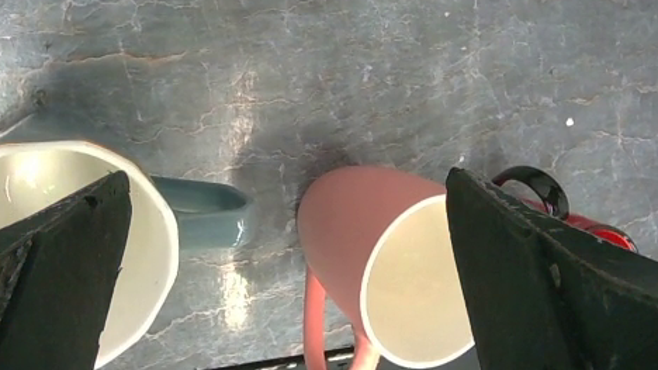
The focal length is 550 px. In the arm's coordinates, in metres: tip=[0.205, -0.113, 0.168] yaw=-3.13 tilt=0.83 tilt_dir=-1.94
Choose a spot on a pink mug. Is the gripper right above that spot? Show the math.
Pink mug: pixel (374, 234)
Spot straight below the gripper: (178, 121)
Error right in the picture: about 0.066 m
Error up in the picture: about -0.042 m
Picture right, in the arm's axes = (cos(yaw), sin(yaw)) = (cos(-3.13), sin(-3.13)) = (-1.000, -0.012)
Picture up, in the arm's axes = (-sin(yaw), cos(yaw)) = (0.012, -1.000)
Move = error right * picture right + error up * picture up = 0.066 * (-1.000, -0.012) + (-0.042) * (0.012, -1.000) = (-0.067, 0.041) m
Target = tip + move = (0.205, -0.113) + (-0.067, 0.041) = (0.138, -0.072) m
Distance to move = sqrt((-0.067)^2 + 0.041^2) = 0.079 m
Lined up (within 0.02 m)? 0.079 >= 0.02, so no
